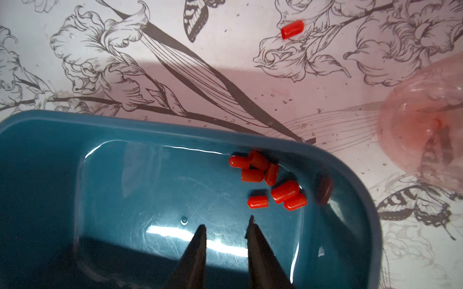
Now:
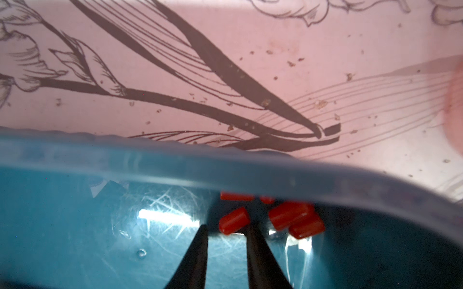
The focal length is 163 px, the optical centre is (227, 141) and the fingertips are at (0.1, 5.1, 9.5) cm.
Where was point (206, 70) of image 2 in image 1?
[235, 103]
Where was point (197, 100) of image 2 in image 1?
[229, 120]
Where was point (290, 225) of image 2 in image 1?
[284, 200]
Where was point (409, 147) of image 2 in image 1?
[360, 154]
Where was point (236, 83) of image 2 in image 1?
[252, 111]
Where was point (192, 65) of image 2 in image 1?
[227, 100]
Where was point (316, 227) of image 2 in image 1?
[301, 201]
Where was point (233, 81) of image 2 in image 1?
[251, 110]
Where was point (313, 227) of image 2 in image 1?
[299, 202]
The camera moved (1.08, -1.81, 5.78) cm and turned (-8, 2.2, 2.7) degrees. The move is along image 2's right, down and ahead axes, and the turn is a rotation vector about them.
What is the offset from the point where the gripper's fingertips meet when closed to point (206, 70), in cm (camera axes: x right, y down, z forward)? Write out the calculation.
In image 1: (235, 103)
Lens distortion: small
With the camera's turn undone = (235, 103) rotated by (8, -2.2, -2.7) degrees = (227, 78)
Parallax in x = 227 - 206 = 21 px
Pixels from centre = 227 - 227 = 0 px
Depth = (focal length * move right - pixels from centre * move ahead) / parallax = (163 * 1.08 - 0 * 5.78) / 21 = (176.04 - 0) / 21 = 176.04 / 21 = 8.4 cm
Right of the camera ~ -1.1 cm
Down from the camera ~ -3.4 cm
Offset = (right, down, depth) - fingertips = (-1.1, -3.4, 8.4) - (0.1, 5.1, 9.5) = (-1.2, -8.5, -1.1) cm
Would the fingertips close on that exact spot? no
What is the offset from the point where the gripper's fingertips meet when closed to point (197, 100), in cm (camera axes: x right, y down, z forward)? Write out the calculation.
In image 1: (229, 120)
Lens distortion: small
With the camera's turn undone = (229, 120) rotated by (8, -2.2, -2.7) degrees = (221, 96)
Parallax in x = 221 - 197 = 24 px
Pixels from centre = 221 - 227 = -6 px
Depth = (focal length * move right - pixels from centre * move ahead) / parallax = (163 * 1.08 - (-6) * 5.78) / 24 = (176.04 - (-34.68)) / 24 = 210.72 / 24 = 8.8 cm
Right of the camera = (x - centre x) * depth / focal length = (197 - 227) * 8.8 / 163 = -1.6 cm
Down from the camera = (y - centre y) * depth / focal length = (100 - 141) * 8.8 / 163 = -2.2 cm
Offset = (right, down, depth) - fingertips = (-1.6, -2.2, 8.8) - (0.1, 5.1, 9.5) = (-1.7, -7.3, -0.7) cm
Would the fingertips close on that exact spot? no
